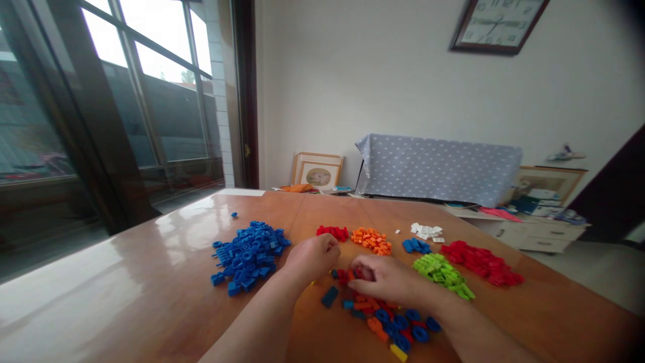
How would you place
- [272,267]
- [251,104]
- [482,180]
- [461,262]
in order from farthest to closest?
[482,180] > [251,104] > [461,262] > [272,267]

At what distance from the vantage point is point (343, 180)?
1637mm

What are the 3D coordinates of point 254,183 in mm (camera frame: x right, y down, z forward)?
(-686, -40, 1577)

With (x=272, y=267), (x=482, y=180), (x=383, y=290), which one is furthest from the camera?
(x=482, y=180)

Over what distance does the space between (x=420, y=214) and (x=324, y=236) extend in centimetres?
57.6

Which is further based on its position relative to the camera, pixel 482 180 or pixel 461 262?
pixel 482 180

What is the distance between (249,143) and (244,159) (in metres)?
0.191

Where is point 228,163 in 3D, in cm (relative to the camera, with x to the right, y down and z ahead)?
(-87.6, -28.1, 147.3)

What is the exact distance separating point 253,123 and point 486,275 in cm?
160.4

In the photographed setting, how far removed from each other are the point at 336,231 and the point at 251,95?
1398mm

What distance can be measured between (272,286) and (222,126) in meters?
1.548

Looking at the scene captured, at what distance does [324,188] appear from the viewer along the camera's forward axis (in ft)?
5.349

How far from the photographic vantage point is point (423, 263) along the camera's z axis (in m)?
0.393

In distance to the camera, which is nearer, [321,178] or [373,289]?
[373,289]

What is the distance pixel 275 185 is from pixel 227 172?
49.1 cm

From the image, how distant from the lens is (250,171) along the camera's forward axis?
1490 millimetres

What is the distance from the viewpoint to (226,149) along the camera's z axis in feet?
4.586

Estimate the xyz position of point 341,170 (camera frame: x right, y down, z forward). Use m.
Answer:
(0.182, -0.210, 1.653)

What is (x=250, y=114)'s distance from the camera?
3.999 ft

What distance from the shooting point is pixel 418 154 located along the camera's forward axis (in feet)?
4.556

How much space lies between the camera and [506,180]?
1.502 metres

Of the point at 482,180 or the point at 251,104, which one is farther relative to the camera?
the point at 482,180

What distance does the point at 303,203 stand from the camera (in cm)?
76.0
